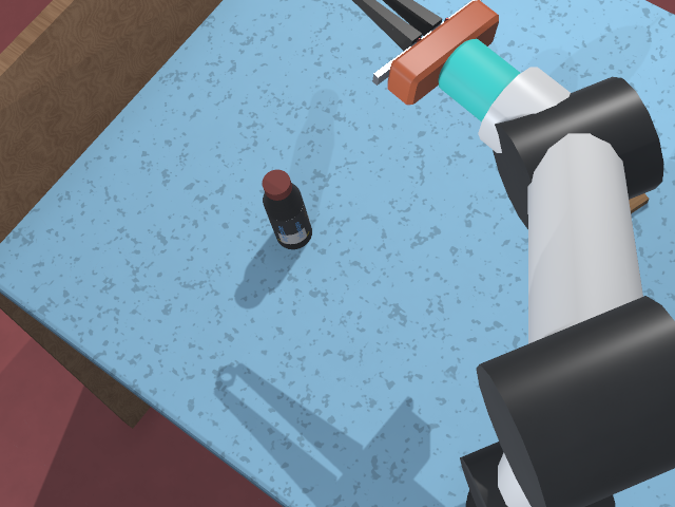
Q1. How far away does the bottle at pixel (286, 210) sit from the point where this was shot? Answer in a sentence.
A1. It's 45.5 inches away.

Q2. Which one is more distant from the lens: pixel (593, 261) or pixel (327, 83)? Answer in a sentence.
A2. Pixel (327, 83) is the more distant one.

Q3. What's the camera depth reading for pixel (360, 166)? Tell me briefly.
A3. Depth: 50.1 inches.

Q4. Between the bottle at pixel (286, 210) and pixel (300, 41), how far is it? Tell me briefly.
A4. About 11.7 inches.

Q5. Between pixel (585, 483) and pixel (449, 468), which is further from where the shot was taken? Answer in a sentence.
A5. Pixel (449, 468) is more distant.

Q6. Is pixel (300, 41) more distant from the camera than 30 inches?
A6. yes

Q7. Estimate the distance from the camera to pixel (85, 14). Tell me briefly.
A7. About 46.9 inches.

